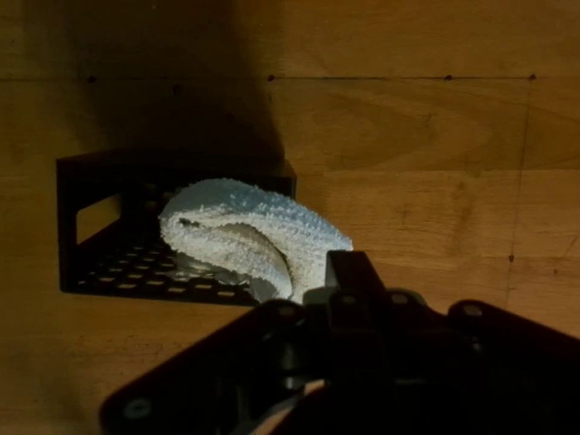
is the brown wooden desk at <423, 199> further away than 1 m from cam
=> nope
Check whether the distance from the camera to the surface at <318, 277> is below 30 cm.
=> yep
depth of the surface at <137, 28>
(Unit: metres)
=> It's about 0.347 m away.
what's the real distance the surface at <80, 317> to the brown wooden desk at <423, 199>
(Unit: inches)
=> It's about 12.8 in.
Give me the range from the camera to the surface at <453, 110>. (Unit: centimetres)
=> Around 37.2 cm.
